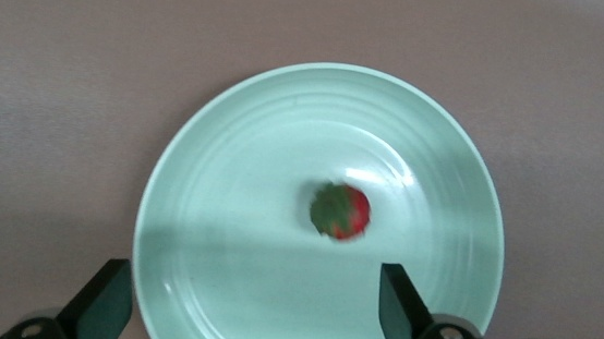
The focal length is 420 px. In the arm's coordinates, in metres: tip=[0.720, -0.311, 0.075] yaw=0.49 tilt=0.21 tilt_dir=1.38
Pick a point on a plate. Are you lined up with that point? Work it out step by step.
Plate: at (251, 297)
Where the gripper would land: (247, 247)
Gap right in the picture ≈ 0.002 m
Gap up in the picture ≈ -0.027 m
Picture right, in the arm's axes = (cos(yaw), sin(yaw)) = (cos(0.49), sin(0.49)) = (0.882, 0.471)
Picture up, in the arm's axes = (-sin(yaw), cos(yaw)) = (-0.471, 0.882)
Move = gap right · picture right + gap up · picture up = 0.002 · (0.882, 0.471) + (-0.027) · (-0.471, 0.882) = (0.014, -0.023) m
Goal = tip + move = (0.720, -0.311) + (0.014, -0.023) = (0.734, -0.334) m
Distance to move = √(0.014² + (-0.023)²) = 0.027 m
Lined up (within 0.02 m)? 0.027 ≥ 0.02, so no
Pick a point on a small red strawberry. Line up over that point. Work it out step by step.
Small red strawberry: at (340, 209)
Where the gripper would land: (247, 247)
Gap right in the picture ≈ 0.049 m
Gap up in the picture ≈ 0.022 m
Picture right, in the arm's axes = (cos(yaw), sin(yaw)) = (cos(0.49), sin(0.49)) = (0.882, 0.471)
Picture up, in the arm's axes = (-sin(yaw), cos(yaw)) = (-0.471, 0.882)
Move = gap right · picture right + gap up · picture up = 0.049 · (0.882, 0.471) + 0.022 · (-0.471, 0.882) = (0.033, 0.042) m
Goal = tip + move = (0.720, -0.311) + (0.033, 0.042) = (0.753, -0.269) m
Distance to move = √(0.033² + 0.042²) = 0.053 m
Lined up to begin with (within 0.02 m)? 0.053 ≥ 0.02, so no
